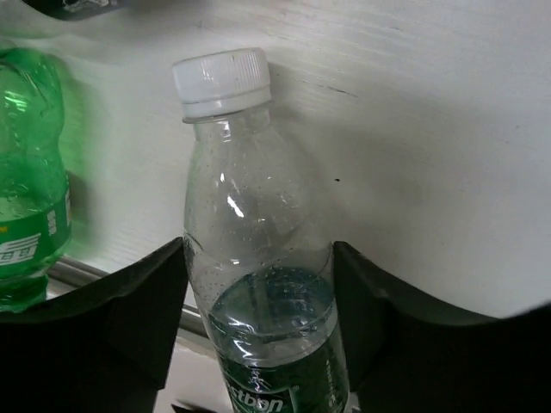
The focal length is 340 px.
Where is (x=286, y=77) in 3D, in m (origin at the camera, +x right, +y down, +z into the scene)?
(0.004, -0.056, 0.139)

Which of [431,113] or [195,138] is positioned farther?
[195,138]

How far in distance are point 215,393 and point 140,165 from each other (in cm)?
18.6

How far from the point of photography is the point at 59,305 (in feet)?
0.246

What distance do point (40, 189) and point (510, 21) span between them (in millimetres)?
210

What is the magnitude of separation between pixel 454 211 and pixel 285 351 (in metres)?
0.095

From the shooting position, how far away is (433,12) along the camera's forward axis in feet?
0.380

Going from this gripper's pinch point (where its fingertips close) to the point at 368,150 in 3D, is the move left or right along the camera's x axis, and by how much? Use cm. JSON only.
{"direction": "right", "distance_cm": 4.6}

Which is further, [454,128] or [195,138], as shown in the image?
[195,138]

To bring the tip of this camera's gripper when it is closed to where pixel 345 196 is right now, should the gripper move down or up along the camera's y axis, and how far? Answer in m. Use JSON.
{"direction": "up", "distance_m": 0.024}

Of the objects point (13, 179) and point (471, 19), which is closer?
point (471, 19)

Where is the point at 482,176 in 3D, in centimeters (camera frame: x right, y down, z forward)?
(8.6, -1.4, 13.8)

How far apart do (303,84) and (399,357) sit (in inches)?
4.29

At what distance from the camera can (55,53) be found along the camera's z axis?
0.523 feet

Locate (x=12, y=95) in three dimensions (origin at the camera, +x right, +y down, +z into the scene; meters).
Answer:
(-0.113, -0.050, 0.143)

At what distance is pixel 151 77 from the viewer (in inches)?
6.05

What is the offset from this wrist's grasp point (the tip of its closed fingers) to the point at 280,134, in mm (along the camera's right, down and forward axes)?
(8, -51, 1)

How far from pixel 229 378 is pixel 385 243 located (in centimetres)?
9.6

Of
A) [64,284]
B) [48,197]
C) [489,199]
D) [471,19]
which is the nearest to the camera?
[471,19]

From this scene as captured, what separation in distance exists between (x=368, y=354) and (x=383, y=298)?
19 millimetres

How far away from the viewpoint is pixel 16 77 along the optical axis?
0.469 ft

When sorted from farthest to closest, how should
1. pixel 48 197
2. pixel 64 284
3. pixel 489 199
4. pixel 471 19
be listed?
pixel 64 284
pixel 48 197
pixel 489 199
pixel 471 19

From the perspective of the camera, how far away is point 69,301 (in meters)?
0.079

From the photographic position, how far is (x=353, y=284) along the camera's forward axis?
107mm

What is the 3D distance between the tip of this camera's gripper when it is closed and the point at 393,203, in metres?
0.063

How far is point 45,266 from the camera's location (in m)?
0.187

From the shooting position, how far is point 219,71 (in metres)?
0.109
